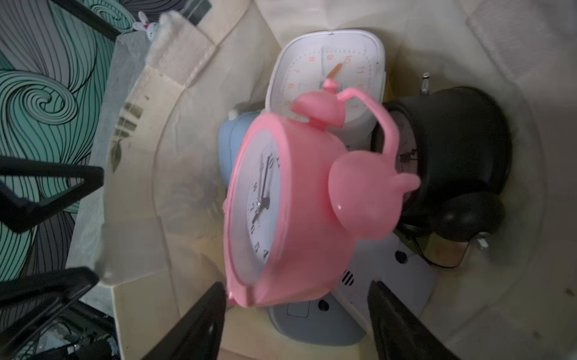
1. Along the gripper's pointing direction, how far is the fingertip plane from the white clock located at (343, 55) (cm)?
Roughly 13.1 cm
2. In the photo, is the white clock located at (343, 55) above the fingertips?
Yes
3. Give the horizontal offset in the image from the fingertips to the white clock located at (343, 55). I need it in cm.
4.0 cm right
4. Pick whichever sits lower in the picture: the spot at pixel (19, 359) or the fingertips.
The spot at pixel (19, 359)
